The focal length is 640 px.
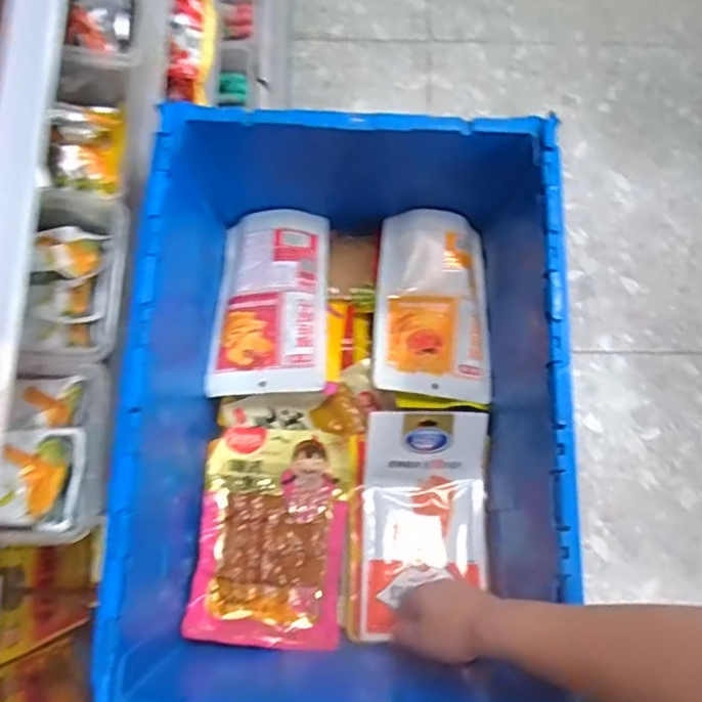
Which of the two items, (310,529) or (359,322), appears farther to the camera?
(359,322)

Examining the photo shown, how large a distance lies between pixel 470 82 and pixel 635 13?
47.0cm

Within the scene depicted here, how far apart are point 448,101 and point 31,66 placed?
1.149 metres

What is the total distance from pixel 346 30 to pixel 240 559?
4.174ft

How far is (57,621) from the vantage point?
89.8cm

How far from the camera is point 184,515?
0.741 m

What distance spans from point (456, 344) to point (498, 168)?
209 millimetres

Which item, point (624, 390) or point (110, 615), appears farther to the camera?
point (624, 390)

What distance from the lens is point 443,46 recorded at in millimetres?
1507

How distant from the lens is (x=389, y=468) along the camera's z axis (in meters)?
0.757

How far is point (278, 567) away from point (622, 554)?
83.0cm

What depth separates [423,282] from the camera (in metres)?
0.786

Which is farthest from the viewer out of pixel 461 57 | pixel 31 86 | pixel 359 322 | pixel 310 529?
pixel 461 57

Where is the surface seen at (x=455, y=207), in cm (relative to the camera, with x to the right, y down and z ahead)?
(13.0, -17.9, 79.1)

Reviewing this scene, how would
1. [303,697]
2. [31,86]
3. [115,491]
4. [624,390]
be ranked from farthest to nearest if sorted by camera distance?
[624,390]
[303,697]
[115,491]
[31,86]

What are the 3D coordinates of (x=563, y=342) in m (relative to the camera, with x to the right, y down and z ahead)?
(0.201, -0.008, 0.603)

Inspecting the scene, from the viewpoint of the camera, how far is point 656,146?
1432 mm

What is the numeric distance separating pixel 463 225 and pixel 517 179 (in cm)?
12.0

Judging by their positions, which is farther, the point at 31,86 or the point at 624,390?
the point at 624,390

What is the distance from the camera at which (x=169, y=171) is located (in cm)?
64.4

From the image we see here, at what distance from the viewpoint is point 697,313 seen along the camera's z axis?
4.463 feet

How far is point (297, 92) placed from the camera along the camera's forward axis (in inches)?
56.78

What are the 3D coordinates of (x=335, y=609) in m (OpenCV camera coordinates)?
(-0.018, 0.293, 0.721)
